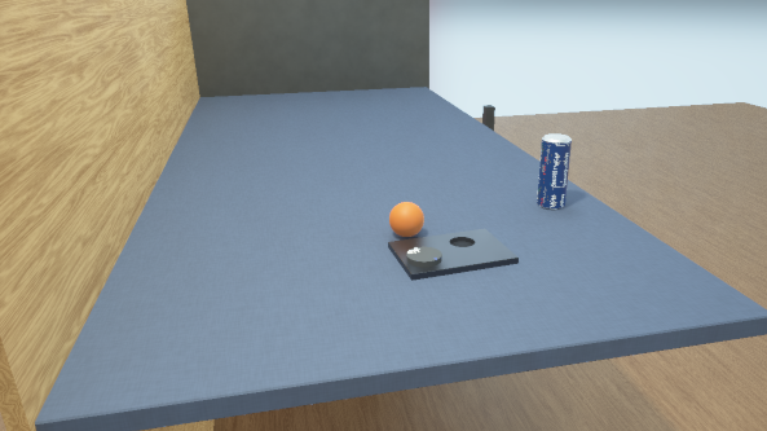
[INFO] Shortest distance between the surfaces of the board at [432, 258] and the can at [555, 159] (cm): 16.8
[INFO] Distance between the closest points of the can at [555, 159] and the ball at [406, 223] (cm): 25.1
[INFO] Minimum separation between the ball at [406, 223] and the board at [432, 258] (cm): 1.2
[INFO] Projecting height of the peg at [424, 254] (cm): 0.9
